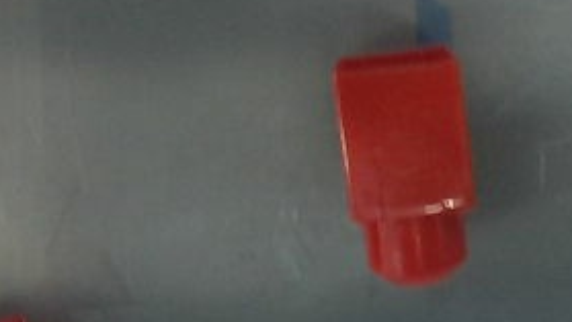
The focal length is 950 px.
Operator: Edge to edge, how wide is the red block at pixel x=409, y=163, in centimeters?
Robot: 3.1 cm
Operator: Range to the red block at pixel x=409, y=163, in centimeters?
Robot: 23.4 cm
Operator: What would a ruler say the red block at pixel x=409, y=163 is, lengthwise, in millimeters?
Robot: 59 mm
